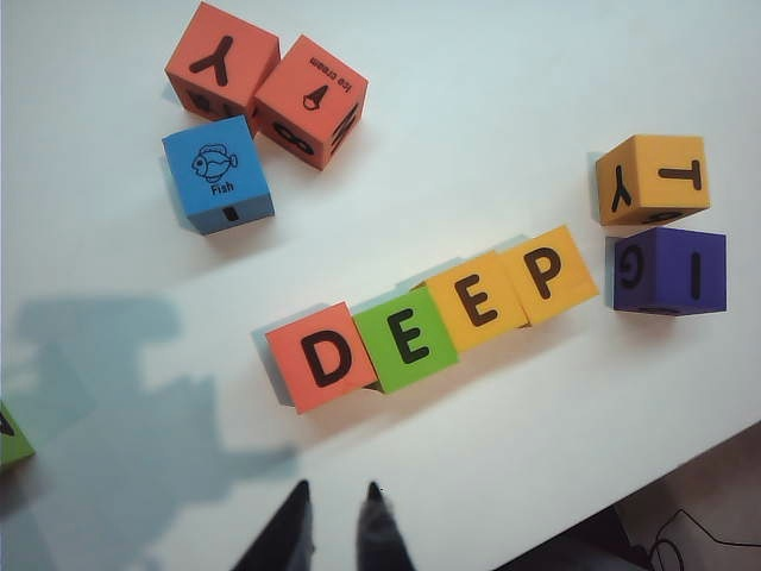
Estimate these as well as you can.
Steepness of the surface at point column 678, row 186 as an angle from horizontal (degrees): 1
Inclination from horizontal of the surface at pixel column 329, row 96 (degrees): 1
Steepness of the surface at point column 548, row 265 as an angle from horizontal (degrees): 1
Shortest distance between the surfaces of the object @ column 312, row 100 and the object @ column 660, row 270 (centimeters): 20.3
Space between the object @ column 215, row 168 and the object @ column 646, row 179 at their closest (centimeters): 23.4
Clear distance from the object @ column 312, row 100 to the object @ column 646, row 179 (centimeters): 17.7
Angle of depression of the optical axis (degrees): 80
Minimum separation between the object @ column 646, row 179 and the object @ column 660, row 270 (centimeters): 1.0
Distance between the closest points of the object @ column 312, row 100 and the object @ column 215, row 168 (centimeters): 1.1
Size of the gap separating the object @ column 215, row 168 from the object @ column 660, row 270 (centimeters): 24.3
